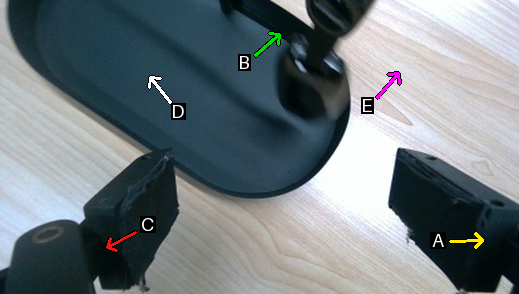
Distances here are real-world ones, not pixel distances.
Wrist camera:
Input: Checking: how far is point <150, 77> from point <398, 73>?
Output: approx 8.9 in
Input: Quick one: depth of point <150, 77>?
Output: The camera is 9.6 in from point <150, 77>.
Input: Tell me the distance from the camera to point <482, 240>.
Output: About 2.5 in.
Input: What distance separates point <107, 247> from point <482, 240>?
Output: approx 3.5 in
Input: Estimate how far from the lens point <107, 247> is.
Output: 2.5 in from the camera.
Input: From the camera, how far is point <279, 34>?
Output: Looks like 9.8 in.
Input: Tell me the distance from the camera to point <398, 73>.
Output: I'd estimate 9.9 in.
